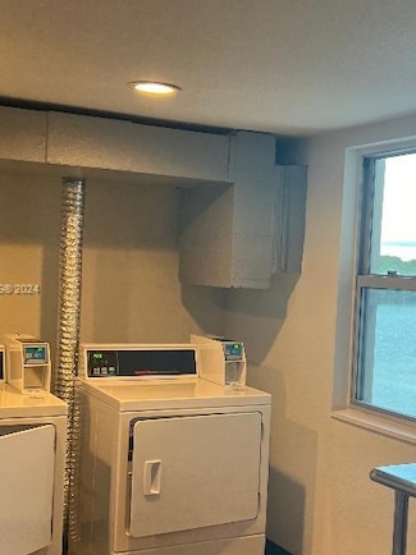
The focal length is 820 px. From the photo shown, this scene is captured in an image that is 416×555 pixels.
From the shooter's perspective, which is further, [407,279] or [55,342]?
[55,342]

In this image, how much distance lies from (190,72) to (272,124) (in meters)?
1.00

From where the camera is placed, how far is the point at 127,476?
3.36m

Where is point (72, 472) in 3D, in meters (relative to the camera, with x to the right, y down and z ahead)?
(-0.63, 0.92, 3.92)

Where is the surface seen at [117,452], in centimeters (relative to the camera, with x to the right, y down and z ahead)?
(-37, 71, 338)

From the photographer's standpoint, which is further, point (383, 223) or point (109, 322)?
point (109, 322)

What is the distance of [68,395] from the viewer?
154 inches

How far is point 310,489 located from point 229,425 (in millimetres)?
653

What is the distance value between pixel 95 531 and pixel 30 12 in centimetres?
231

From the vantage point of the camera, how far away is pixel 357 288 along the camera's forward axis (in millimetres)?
3732

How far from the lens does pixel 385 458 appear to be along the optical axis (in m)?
3.36

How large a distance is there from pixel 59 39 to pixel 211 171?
147cm

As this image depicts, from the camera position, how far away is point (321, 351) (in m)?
3.83

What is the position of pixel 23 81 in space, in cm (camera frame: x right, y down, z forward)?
(-67, -72, 310)

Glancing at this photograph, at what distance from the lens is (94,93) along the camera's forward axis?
3.27 m

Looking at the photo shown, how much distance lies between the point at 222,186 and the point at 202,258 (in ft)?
1.35

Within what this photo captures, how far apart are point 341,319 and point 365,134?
839mm

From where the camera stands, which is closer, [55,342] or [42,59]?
[42,59]

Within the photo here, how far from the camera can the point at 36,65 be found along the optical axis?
9.27 ft

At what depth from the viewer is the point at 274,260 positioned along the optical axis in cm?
403

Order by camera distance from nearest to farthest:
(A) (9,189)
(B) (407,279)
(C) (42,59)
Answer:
(C) (42,59), (B) (407,279), (A) (9,189)

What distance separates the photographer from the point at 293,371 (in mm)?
4053

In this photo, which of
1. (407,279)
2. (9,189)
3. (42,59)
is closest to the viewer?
(42,59)
